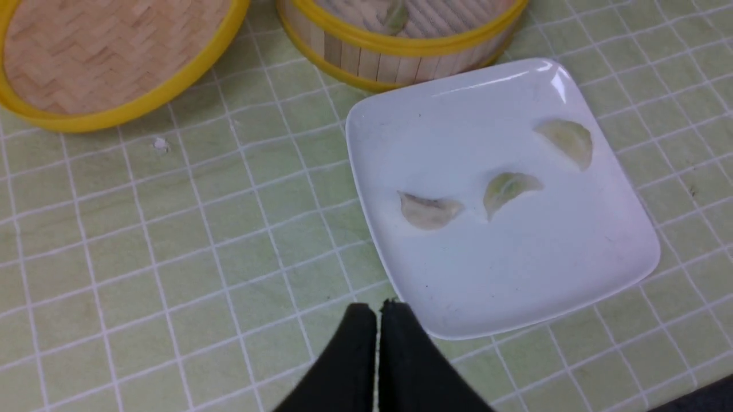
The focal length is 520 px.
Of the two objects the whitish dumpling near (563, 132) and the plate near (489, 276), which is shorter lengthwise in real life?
whitish dumpling

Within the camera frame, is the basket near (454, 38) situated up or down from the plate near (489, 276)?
up

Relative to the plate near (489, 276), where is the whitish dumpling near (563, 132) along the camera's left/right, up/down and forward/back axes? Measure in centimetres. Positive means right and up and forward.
[8.1, 12.8, 5.3]

